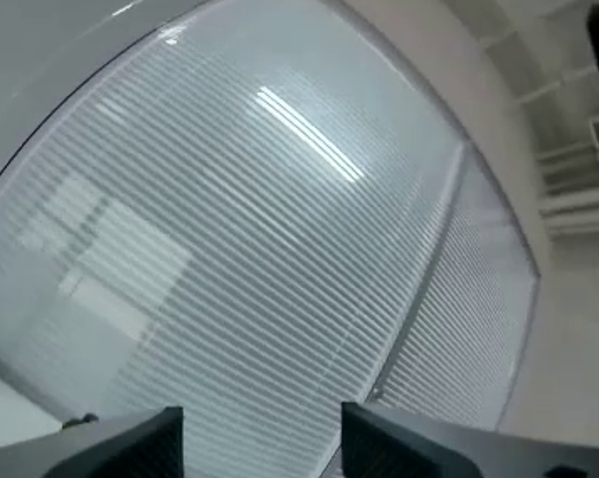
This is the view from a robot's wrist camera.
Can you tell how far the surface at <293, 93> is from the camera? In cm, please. 62.3 centimetres
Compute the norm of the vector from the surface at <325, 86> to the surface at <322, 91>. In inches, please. 1.0 inches
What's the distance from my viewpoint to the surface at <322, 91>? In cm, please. 66.5 centimetres
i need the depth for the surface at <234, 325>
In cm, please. 47.3 centimetres
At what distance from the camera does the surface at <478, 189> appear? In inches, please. 37.5 inches
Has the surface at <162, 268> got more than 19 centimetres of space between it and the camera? Yes
